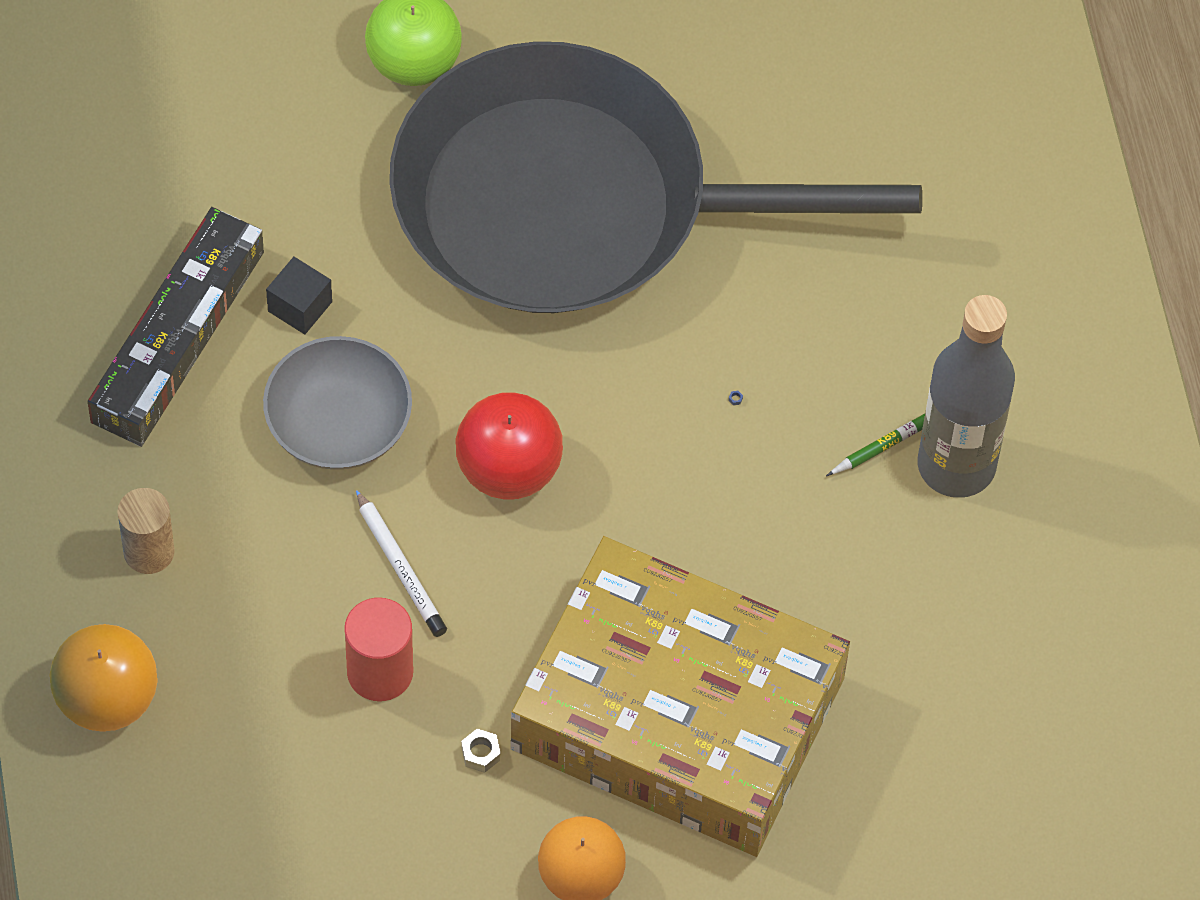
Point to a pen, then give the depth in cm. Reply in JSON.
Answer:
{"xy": [880, 445], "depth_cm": 365.4}

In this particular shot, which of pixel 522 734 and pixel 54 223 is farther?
pixel 54 223

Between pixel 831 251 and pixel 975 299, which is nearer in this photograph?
pixel 975 299

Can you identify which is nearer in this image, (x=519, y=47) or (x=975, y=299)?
(x=975, y=299)

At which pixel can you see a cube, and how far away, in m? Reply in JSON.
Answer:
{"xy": [299, 295], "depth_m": 3.673}

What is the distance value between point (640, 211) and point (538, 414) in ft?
0.767

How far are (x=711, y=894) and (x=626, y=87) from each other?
0.663 m

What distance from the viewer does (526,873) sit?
137.77 inches

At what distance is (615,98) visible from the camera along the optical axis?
3.779 m

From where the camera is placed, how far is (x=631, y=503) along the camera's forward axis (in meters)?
3.638

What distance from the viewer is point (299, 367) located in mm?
3666

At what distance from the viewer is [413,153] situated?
3.742m

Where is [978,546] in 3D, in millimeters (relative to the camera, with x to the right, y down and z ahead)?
(282, 72, 3628)

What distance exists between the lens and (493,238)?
3.735 metres

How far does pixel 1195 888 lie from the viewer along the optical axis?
11.502ft

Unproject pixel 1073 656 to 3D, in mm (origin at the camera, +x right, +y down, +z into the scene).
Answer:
(349, 152, 3588)

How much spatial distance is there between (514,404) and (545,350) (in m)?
0.113

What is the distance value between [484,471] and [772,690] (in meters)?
0.276

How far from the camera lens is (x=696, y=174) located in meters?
3.722
